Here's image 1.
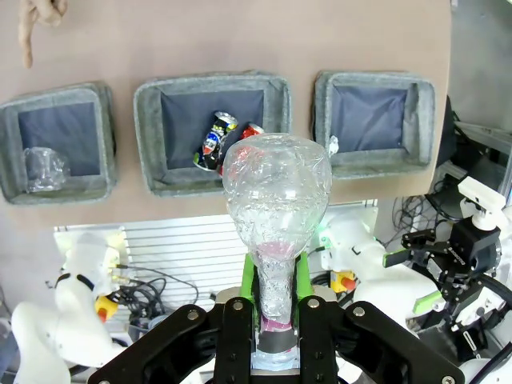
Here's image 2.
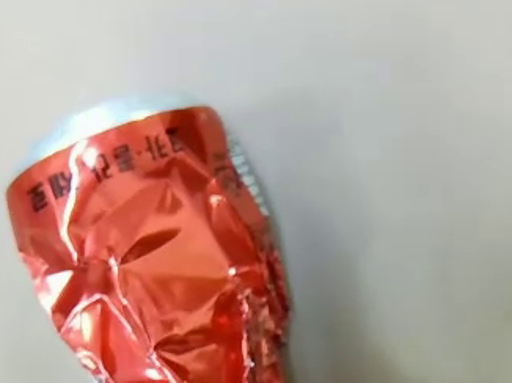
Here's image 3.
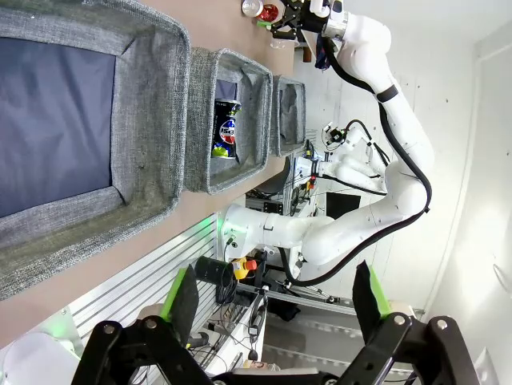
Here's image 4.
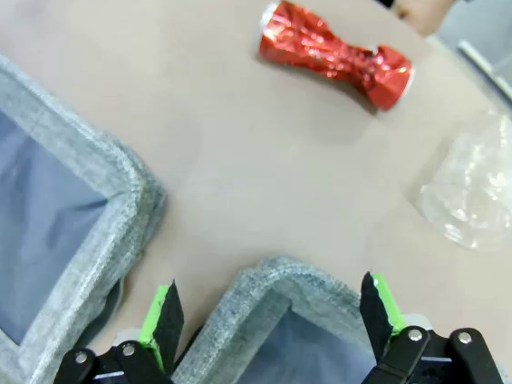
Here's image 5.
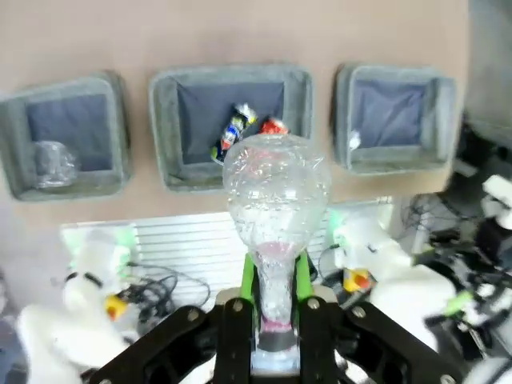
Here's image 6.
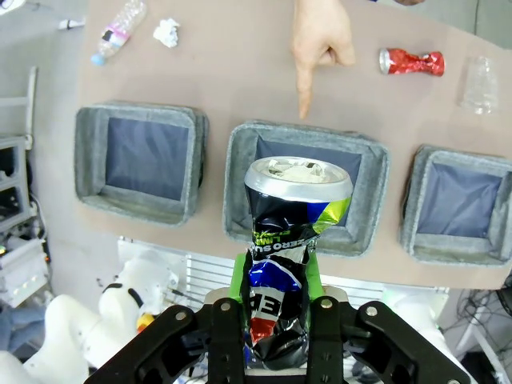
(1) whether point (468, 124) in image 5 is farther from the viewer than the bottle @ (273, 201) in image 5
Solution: yes
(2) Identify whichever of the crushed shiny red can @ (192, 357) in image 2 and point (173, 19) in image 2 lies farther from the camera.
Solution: point (173, 19) in image 2
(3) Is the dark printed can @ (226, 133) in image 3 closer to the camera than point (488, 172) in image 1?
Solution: yes
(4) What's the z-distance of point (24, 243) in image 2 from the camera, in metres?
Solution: 0.109 metres
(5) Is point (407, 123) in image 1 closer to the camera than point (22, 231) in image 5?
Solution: yes
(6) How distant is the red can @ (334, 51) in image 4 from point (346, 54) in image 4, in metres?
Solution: 0.010 metres
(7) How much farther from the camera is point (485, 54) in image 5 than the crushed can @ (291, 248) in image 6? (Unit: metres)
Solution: 1.397 metres
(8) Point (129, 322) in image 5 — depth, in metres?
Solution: 0.939 metres
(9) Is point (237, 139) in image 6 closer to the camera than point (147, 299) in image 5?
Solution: yes
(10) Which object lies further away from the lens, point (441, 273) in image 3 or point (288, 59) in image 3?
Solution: point (441, 273) in image 3
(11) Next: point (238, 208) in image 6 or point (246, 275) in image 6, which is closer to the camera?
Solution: point (246, 275) in image 6
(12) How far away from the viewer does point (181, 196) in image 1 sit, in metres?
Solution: 0.552 metres
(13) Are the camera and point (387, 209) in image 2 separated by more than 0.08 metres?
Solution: yes
